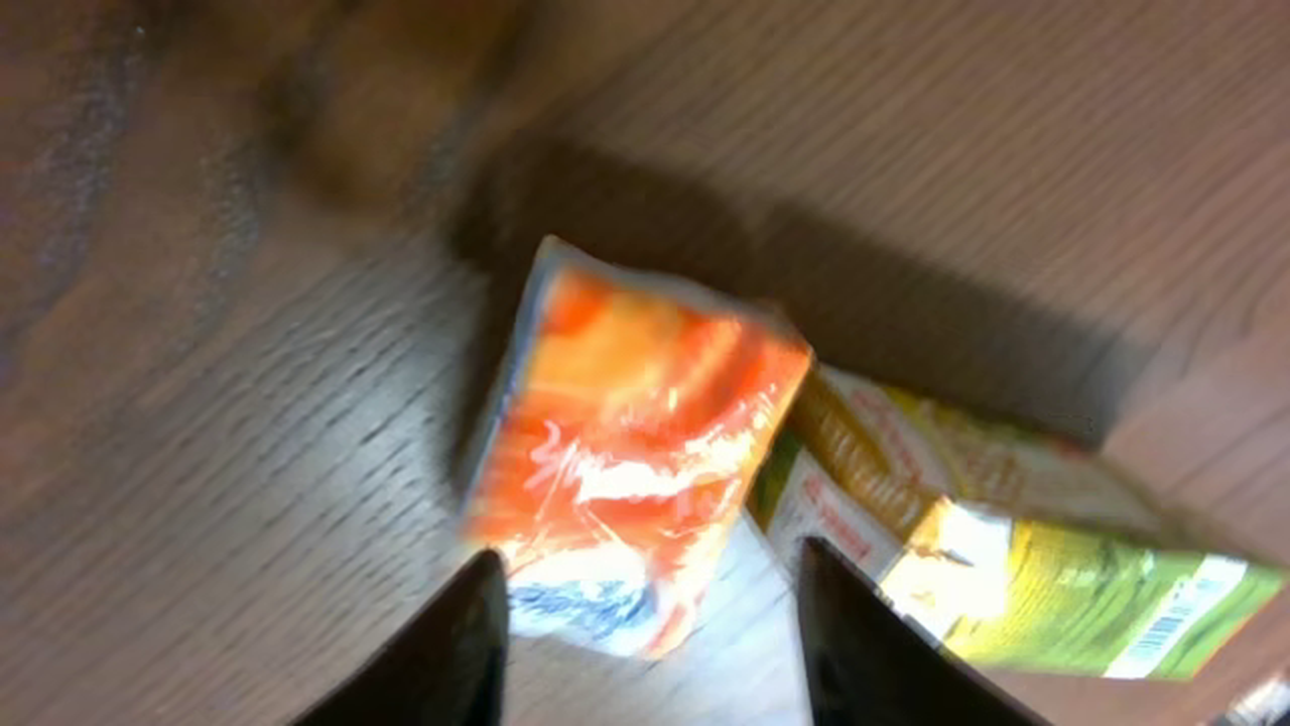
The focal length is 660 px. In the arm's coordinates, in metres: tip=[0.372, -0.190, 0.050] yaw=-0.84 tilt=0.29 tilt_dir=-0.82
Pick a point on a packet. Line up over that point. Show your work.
Packet: pixel (652, 372)
Spot straight below the gripper: (601, 508)
Gap right in the picture ≈ 0.009 m
Gap up in the picture ≈ 0.025 m
Picture right, in the arm's axes = (cos(yaw), sin(yaw)) = (cos(-0.84), sin(-0.84)) = (0.667, -0.745)
Picture up, in the arm's axes = (-sin(yaw), cos(yaw)) = (0.745, 0.667)
Move = gap right × picture right + gap up × picture up = 0.009 × (0.667, -0.745) + 0.025 × (0.745, 0.667) = (0.025, 0.010) m
Goal = tip + move = (0.372, -0.190) + (0.025, 0.010) = (0.397, -0.180) m
Length of the move = √(0.025² + 0.010²) = 0.027 m
Lined up before the move (within 0.02 m)? 0.027 ≥ 0.02, so no
